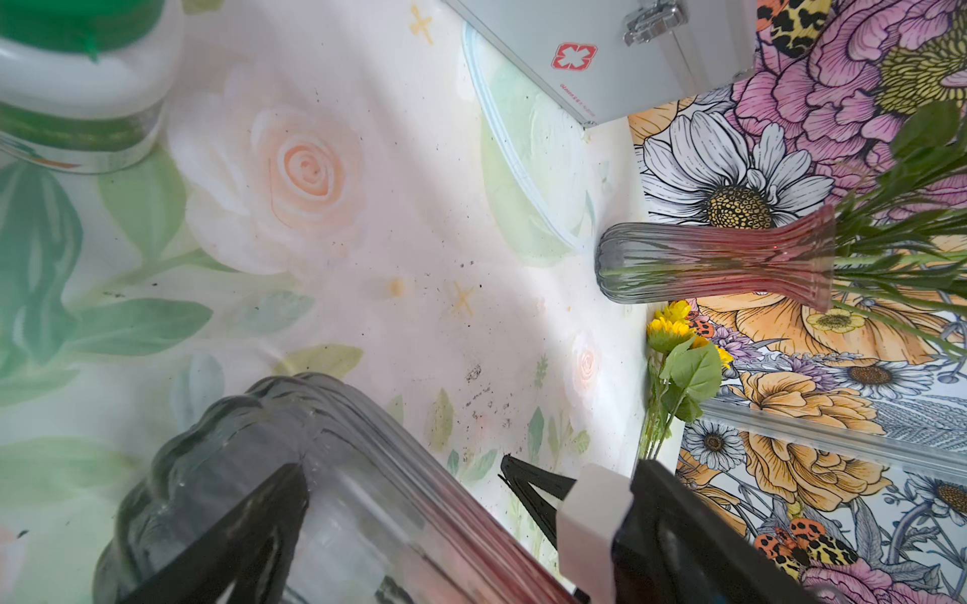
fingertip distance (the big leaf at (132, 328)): 5.8 in.
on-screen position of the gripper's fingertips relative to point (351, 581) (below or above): Above.
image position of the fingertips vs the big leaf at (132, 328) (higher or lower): Lower.
